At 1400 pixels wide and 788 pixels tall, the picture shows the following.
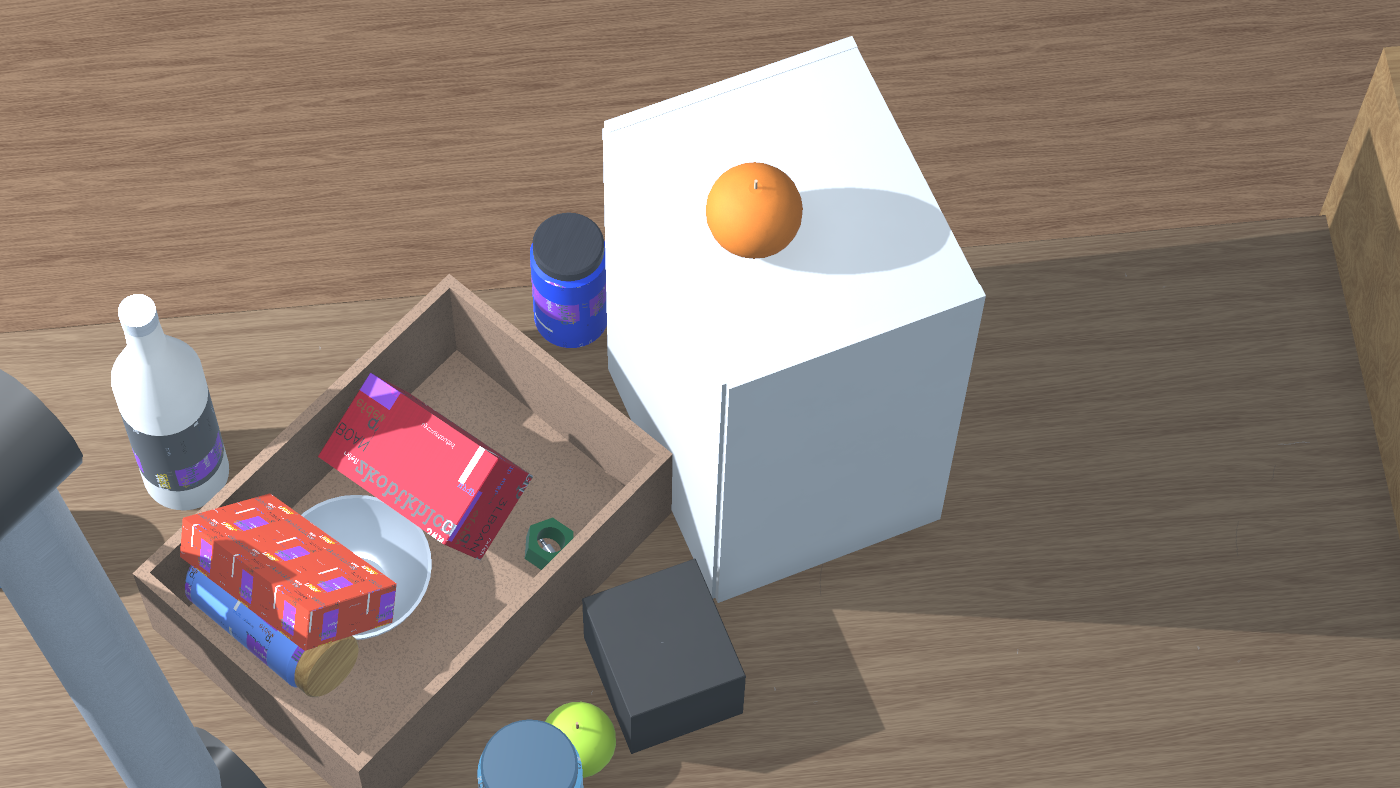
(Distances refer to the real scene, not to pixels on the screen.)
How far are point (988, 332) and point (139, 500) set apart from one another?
0.774 metres

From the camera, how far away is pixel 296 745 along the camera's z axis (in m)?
2.631

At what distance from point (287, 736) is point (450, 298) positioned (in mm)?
407

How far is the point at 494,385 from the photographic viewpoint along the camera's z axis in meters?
2.817

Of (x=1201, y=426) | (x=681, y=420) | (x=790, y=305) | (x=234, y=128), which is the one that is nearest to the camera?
(x=790, y=305)

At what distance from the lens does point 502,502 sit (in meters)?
2.669

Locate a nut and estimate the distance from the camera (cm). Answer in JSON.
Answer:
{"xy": [542, 532], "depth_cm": 272.9}

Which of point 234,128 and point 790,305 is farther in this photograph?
point 234,128

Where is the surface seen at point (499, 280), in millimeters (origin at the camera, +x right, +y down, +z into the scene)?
(-243, -138, 3814)

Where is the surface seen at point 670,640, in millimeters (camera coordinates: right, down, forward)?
(-25, 205, 2618)

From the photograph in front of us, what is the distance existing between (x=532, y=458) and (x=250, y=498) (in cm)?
26.1

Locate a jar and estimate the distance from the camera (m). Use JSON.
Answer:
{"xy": [569, 280], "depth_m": 2.724}

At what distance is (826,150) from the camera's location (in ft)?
8.054

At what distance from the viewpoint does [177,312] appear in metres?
3.788

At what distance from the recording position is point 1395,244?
2698 millimetres

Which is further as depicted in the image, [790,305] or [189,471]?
[189,471]

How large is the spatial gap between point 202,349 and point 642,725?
1.818ft

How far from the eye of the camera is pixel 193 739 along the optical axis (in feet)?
7.991

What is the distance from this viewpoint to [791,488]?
2574mm
